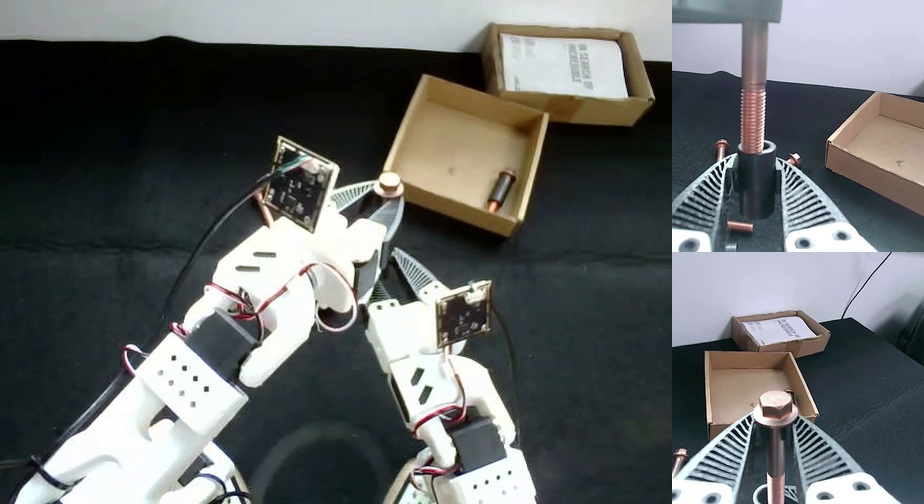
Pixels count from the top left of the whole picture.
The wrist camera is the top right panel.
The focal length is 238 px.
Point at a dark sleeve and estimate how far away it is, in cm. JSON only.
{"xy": [757, 184], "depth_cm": 11.7}
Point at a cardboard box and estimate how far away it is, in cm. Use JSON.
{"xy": [891, 152], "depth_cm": 29.5}
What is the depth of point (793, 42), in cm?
44.8
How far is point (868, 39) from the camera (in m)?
0.397
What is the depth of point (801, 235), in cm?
7.6
